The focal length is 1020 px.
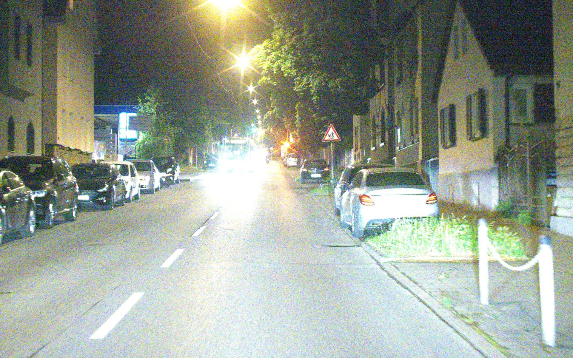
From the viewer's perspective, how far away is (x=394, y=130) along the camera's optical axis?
5408cm

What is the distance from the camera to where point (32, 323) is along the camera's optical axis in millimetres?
9944

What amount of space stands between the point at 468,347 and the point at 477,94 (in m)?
22.2

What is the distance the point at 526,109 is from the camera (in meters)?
25.8

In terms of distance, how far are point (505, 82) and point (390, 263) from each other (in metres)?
12.7

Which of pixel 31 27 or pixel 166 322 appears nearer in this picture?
pixel 166 322

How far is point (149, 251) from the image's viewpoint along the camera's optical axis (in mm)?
17798

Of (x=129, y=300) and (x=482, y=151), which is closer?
(x=129, y=300)

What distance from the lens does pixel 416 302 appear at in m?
11.6

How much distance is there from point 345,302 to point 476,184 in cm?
1936

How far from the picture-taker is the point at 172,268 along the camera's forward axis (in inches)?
592

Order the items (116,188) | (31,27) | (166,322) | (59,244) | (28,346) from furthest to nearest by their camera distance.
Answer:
(31,27) > (116,188) > (59,244) > (166,322) > (28,346)

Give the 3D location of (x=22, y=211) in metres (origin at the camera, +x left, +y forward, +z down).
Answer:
(5.00, 19.53, 0.68)

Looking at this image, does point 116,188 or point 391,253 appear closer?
point 391,253

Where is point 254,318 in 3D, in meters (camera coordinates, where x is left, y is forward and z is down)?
(0.31, 10.26, 1.43)

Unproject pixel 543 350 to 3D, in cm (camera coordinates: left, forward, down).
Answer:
(-211, 832, 142)

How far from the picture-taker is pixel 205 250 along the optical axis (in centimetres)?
1785

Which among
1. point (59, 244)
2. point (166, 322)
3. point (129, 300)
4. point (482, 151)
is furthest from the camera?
point (482, 151)

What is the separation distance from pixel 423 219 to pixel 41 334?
12.4 meters

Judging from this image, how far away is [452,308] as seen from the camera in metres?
10.7

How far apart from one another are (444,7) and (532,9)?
360 inches

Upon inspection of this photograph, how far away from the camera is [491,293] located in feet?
35.3

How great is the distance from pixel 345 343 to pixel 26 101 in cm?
2905
